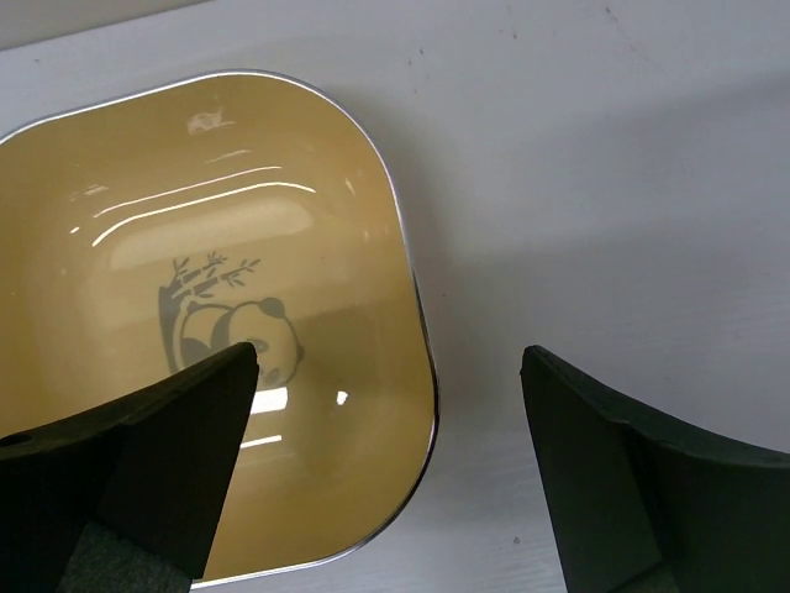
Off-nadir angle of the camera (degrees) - 5 deg
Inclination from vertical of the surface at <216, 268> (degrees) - 87 deg
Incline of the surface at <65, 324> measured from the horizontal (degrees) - 36 deg
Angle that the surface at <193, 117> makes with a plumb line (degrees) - 34 deg
